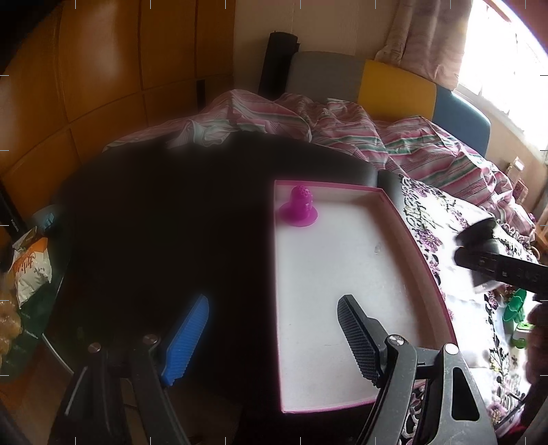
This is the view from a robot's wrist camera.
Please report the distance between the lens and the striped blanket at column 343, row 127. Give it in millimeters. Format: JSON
{"result_mm": 627}

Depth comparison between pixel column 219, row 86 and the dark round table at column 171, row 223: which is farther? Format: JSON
{"result": "pixel column 219, row 86"}

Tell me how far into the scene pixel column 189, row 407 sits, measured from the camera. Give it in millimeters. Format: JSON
{"result_mm": 134}

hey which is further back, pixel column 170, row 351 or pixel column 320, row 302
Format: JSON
{"result": "pixel column 320, row 302"}

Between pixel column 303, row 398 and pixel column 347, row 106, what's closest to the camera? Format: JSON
{"result": "pixel column 303, row 398"}

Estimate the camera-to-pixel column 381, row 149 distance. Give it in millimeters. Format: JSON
{"result_mm": 586}

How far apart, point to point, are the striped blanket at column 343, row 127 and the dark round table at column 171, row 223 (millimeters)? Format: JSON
{"result_mm": 635}

